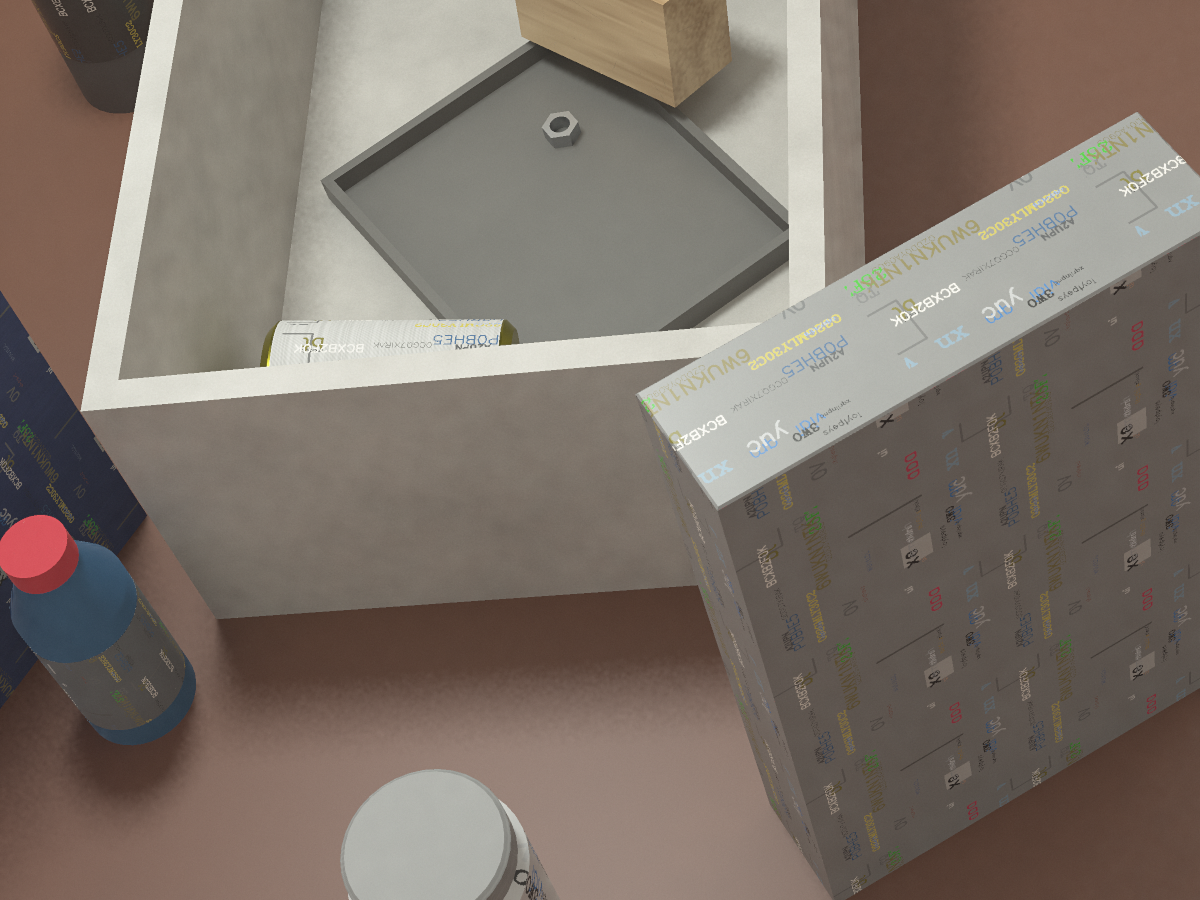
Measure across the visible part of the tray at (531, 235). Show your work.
True span ~ 16.0 cm
Opposite edges: (428, 308), (692, 123)
Span in the image = sqrt((692 - 428)**2 + (308 - 123)**2) = 322 px
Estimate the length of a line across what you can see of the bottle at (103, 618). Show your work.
True span ~ 5.0 cm
Opposite edges: (42, 663), (141, 592)
Span in the image = sqrt((141 - 42)**2 + (663 - 592)**2) = 122 px
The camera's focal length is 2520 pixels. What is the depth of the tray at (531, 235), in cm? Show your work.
Depth = focal length * true span / span in the image = 2520 * 16.0 / 322 = 125.2 cm
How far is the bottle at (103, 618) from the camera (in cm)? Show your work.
Depth = focal length * true span / span in the image = 2520 * 5.0 / 122 = 103.3 cm
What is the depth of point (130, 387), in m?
1.01
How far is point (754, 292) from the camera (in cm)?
118.5
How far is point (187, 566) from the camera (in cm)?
110.8
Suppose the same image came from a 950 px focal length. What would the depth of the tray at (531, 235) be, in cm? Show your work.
Depth = focal length * true span / span in the image = 950 * 16.0 / 322 = 47.2 cm
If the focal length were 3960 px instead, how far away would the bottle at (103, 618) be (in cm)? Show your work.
Depth = focal length * true span / span in the image = 3960 * 5.0 / 122 = 162.3 cm
